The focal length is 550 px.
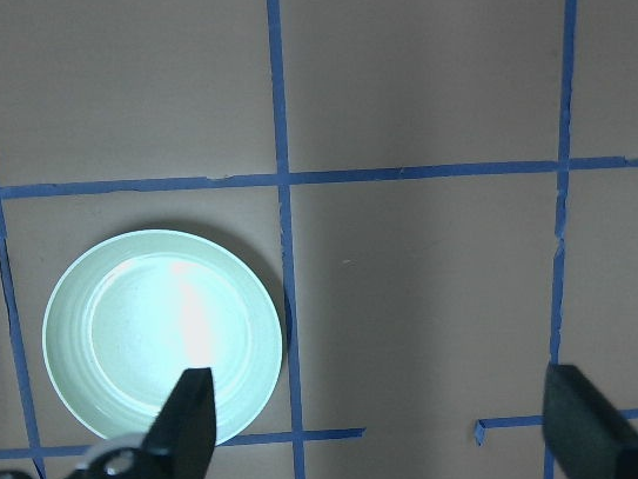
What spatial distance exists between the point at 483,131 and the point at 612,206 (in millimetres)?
135

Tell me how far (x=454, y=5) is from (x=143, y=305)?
0.362 metres

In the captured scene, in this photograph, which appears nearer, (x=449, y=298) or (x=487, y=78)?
(x=487, y=78)

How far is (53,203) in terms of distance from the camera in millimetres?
470

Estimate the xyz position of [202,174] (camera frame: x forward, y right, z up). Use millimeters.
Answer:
(467, -98, 54)

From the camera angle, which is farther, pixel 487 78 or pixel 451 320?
pixel 451 320

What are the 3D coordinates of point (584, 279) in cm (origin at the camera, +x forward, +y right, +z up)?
(48.6, 23.9, -3.6)

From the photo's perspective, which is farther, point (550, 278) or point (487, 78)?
point (550, 278)

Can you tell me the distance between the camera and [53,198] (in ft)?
1.540

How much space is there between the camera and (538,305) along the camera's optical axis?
490mm

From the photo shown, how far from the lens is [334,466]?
0.516m

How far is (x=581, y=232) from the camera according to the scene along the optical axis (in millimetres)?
478

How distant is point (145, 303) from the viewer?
0.481 meters

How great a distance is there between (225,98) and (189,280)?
6.17 inches

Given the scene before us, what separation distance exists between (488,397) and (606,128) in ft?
0.857

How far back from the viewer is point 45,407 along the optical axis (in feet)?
1.650

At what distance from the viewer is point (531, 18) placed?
0.446 meters

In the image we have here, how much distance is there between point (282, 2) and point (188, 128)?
0.127 m

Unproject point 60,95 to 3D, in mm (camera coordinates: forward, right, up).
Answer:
(455, -210, 117)

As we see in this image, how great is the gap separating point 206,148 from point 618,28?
357mm

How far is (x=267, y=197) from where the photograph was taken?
471 mm
